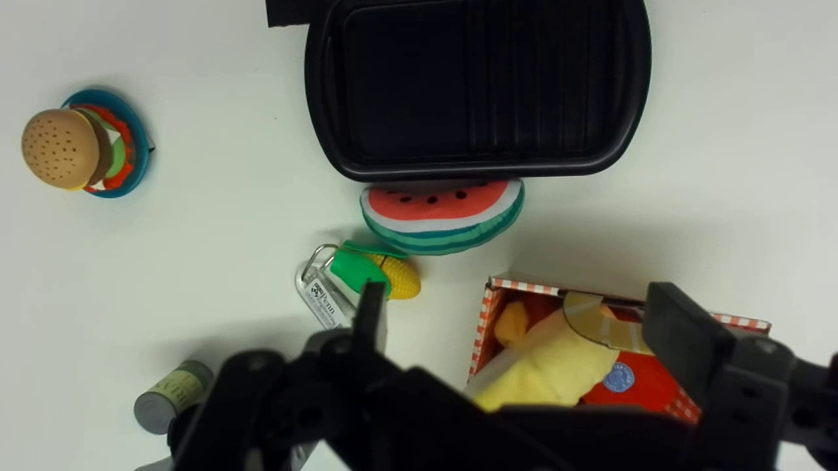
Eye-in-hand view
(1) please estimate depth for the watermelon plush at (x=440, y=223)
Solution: Maybe 36.3 cm.
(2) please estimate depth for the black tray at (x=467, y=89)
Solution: Maybe 38.9 cm.
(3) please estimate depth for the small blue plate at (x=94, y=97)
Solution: Maybe 43.5 cm.
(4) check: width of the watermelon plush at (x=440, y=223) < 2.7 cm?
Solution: no
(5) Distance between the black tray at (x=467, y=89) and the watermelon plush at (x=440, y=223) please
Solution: Straight line: 11.5 cm.
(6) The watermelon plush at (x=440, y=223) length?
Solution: My estimate is 12.2 cm.
